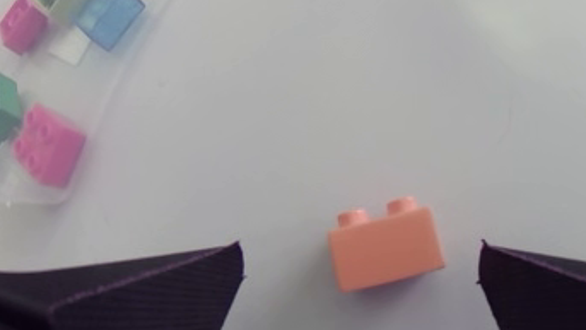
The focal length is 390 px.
Query: Estimate the camera's range to the point at 228,29.
Result: 175 mm
Query: How far does the point at 245,165 sit from the orange brick at pixel 388,246?
Result: 73 mm
Query: I need to know: is the orange brick at pixel 388,246 over 200 mm from the camera? Answer yes or no.
Result: no
Query: Looking at this photo, what's the depth of the point at 245,165?
Result: 158 mm
